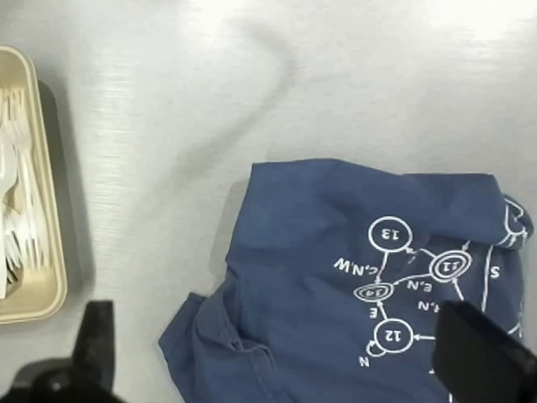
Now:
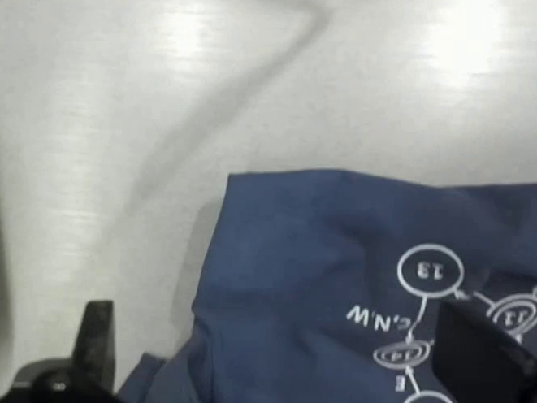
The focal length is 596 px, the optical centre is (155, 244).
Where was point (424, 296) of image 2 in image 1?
[386, 251]
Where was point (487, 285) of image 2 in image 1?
[428, 244]
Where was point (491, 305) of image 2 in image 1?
[433, 258]
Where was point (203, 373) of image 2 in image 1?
[233, 305]
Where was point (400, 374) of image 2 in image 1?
[373, 306]
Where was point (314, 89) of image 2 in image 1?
[318, 95]
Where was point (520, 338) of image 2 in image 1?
[456, 280]
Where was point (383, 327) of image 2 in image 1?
[359, 272]
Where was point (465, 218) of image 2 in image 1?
[414, 198]
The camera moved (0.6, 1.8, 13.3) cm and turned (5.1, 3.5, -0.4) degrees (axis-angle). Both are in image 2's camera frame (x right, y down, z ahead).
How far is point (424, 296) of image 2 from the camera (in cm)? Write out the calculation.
In image 1: (386, 251)
Lens distortion: small
With the camera's turn undone = (386, 251) rotated by (-5.1, -3.5, 0.4) degrees = (346, 305)
Parallax in x = 346 - 424 = -78 px
Pixels from centre = 346 - 155 = 191 px
Depth = (focal length * move right - pixels from centre * move ahead) / parallax = (596 * 0.6 - 191 * 13.3) / (-78) = (357.6 - 2540.3) / (-78) = -2182.7 / (-78) = 28.0 cm
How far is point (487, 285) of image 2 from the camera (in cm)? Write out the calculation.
In image 1: (428, 244)
Lens distortion: small
With the camera's turn undone = (428, 244) rotated by (-5.1, -3.5, 0.4) degrees = (386, 298)
Parallax in x = 386 - 487 = -101 px
Pixels from centre = 386 - 155 = 231 px
Depth = (focal length * move right - pixels from centre * move ahead) / parallax = (596 * 0.6 - 231 * 13.3) / (-101) = (357.6 - 3072.3) / (-101) = -2714.7 / (-101) = 26.9 cm
